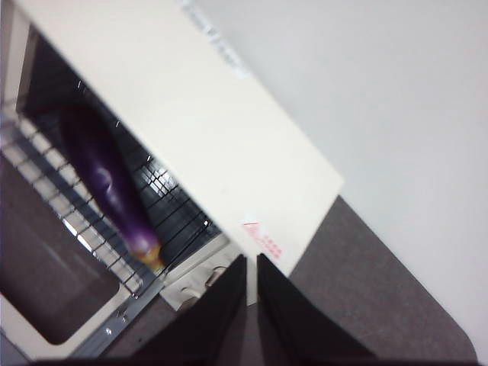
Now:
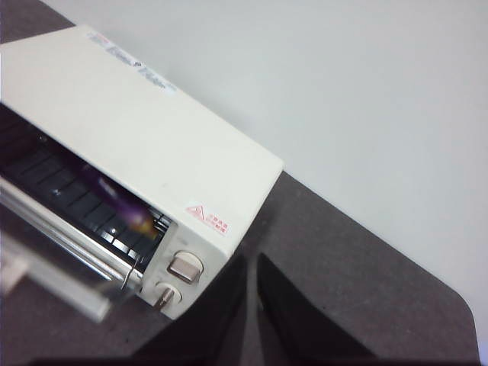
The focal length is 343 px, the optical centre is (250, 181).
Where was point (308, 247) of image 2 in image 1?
[332, 262]
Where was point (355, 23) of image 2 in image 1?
[447, 35]
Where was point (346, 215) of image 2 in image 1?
[373, 233]
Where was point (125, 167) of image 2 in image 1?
[182, 163]
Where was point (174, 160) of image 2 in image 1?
[234, 162]
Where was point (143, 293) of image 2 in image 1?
[165, 292]
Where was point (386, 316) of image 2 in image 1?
[397, 349]
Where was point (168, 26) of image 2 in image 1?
out of view
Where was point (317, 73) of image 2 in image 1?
[387, 80]
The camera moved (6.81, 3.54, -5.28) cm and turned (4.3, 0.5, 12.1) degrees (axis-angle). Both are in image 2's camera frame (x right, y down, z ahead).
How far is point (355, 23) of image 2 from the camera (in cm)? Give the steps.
In image 1: (447, 35)
Lens distortion: small
With the camera's turn undone = (447, 35) rotated by (-4.3, -0.5, -12.1) degrees = (406, 29)
Shift in x = 406 − 355 = 51 px
Pixels from centre = 406 − 250 = 156 px
Depth = (focal length × move right − pixels from centre × move ahead) ÷ shift = (343 × 6.81 − 156 × (-5.28)) ÷ 51 = (2335.83 − (-823.68)) ÷ 51 = 3159.51 ÷ 51 = 62.0 cm
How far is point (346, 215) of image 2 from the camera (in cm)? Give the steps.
In image 1: (373, 233)
Lens distortion: small
With the camera's turn undone = (373, 233) rotated by (-4.3, -0.5, -12.1) degrees = (382, 232)
Shift in x = 382 − 346 = 36 px
Pixels from centre = 382 − 250 = 132 px
Depth = (focal length × move right − pixels from centre × move ahead) ÷ shift = (343 × 6.81 − 132 × (-5.28)) ÷ 36 = (2335.83 − (-696.96)) ÷ 36 = 3032.79 ÷ 36 = 84.2 cm
